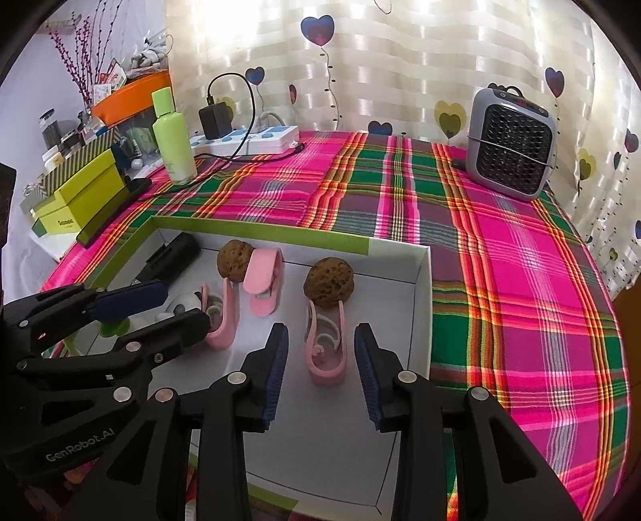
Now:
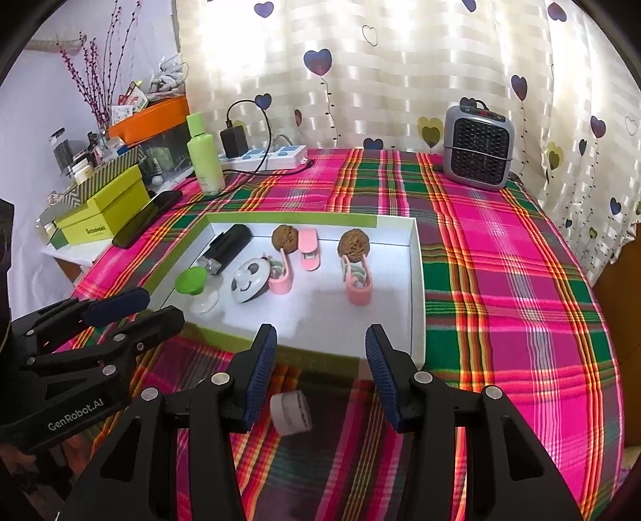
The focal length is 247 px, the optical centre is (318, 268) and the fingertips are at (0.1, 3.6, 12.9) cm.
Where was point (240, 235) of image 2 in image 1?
[186, 248]
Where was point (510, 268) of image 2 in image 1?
[545, 324]
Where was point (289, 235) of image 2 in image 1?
[238, 257]
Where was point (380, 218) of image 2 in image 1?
[374, 241]
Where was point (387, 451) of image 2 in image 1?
out of view
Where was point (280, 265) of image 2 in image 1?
[219, 306]
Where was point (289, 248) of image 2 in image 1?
[237, 277]
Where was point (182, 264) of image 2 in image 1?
[120, 281]
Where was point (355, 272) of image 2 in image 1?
[322, 334]
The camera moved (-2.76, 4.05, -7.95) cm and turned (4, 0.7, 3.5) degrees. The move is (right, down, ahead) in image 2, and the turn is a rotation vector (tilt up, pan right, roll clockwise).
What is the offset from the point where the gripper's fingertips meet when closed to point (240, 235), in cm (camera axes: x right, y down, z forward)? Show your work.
Same point in image 1: (186, 248)
Lens distortion: too large to triangulate
Depth by eye ≈ 26.0 cm
Right of the camera ≈ -8.6 cm
Down from the camera ≈ -3.6 cm
Offset = (right, down, depth) − fingertips = (-8.6, -3.6, 26.0) − (0.1, 3.6, 12.9) = (-8.7, -7.2, 13.1) cm
Between the fingers? no
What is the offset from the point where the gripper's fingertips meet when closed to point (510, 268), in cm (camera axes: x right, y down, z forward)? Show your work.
Same point in image 1: (545, 324)
Lens distortion: too large to triangulate
Depth by eye ≈ 20.4 cm
Right of the camera ≈ 20.3 cm
Down from the camera ≈ 0.0 cm
Offset = (right, down, depth) − fingertips = (20.3, 0.0, 20.4) − (0.1, 3.6, 12.9) = (20.2, -3.6, 7.5) cm
Between the fingers? no
